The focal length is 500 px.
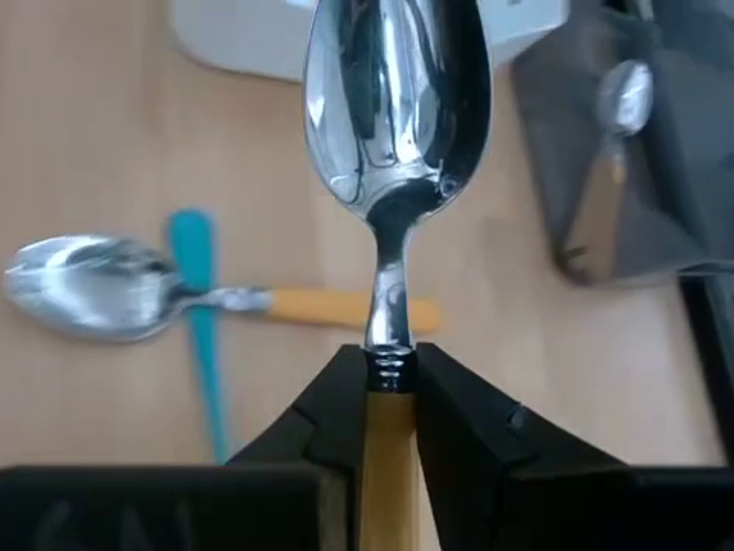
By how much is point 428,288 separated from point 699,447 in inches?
9.23

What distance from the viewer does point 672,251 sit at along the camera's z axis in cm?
27.1

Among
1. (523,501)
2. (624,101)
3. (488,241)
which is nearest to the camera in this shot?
(523,501)

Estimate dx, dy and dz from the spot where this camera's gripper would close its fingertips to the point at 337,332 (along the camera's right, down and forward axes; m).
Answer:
(-0.019, 0.008, 0.129)

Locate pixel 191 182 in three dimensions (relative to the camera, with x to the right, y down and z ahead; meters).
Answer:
(-0.080, -0.042, 0.223)

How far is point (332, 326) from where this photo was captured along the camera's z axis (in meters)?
0.238

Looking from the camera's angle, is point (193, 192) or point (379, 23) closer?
point (379, 23)

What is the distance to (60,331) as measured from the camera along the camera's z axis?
0.594ft

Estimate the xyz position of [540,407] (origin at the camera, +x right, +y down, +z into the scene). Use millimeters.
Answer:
(99, 76, 289)

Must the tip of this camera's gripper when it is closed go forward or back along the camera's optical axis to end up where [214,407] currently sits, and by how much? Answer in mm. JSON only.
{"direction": "forward", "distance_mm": 90}

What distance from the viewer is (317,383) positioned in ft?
0.274

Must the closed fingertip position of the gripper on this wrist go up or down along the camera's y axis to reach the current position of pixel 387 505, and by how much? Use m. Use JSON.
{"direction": "down", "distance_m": 0.024}

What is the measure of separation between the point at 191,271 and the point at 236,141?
2.81 inches

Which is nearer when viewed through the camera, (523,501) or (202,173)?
(523,501)

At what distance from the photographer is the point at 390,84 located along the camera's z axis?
0.347 feet

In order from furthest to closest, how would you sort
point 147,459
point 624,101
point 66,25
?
point 624,101, point 66,25, point 147,459

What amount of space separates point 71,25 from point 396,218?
0.668 ft

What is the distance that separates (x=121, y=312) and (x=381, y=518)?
133 mm

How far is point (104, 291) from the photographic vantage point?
0.578 ft

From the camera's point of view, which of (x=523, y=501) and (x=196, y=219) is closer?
(x=523, y=501)

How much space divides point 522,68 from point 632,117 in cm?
10.5

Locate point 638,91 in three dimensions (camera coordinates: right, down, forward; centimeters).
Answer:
(20.4, -13.9, 38.6)

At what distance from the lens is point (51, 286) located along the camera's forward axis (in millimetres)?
165

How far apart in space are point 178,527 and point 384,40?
0.100 meters

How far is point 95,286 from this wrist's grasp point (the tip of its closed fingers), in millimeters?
122

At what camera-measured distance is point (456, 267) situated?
287mm

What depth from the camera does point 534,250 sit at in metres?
0.322
